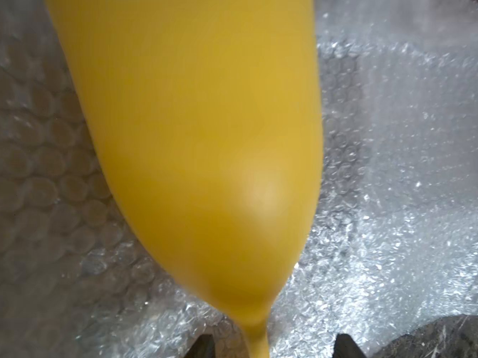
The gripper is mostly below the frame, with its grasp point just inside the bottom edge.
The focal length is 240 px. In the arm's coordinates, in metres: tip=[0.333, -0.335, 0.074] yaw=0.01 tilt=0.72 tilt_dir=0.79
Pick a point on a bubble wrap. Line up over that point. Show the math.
Bubble wrap: at (66, 326)
Going straight down, the gripper lands at: (271, 346)
Error right in the picture ≈ -0.073 m
Error up in the picture ≈ 0.004 m
Picture right, in the arm's axes = (cos(yaw), sin(yaw)) = (cos(0.01), sin(0.01)) = (1.000, 0.010)
Picture up, in the arm's axes = (-sin(yaw), cos(yaw)) = (-0.010, 1.000)
Move = error right × picture right + error up × picture up = -0.073 × (1.000, 0.010) + 0.004 × (-0.010, 1.000) = (-0.073, 0.003) m
Target = tip + move = (0.333, -0.335) + (-0.073, 0.003) = (0.260, -0.332) m
Distance to move = √((-0.073)² + 0.003²) = 0.073 m
Lined up before moving (within 0.02 m)? 0.073 ≥ 0.02, so no
